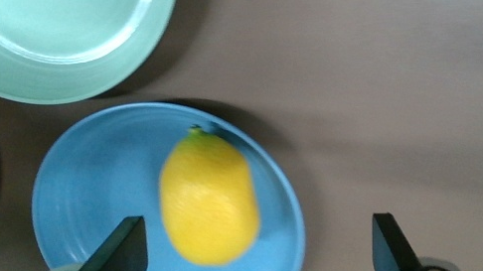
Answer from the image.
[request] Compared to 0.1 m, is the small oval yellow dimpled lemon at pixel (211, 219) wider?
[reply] No.
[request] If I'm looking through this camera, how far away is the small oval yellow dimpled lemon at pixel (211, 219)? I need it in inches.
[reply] Somewhere near 9.0 in.
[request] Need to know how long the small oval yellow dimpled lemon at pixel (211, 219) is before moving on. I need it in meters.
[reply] It measures roughly 0.089 m.
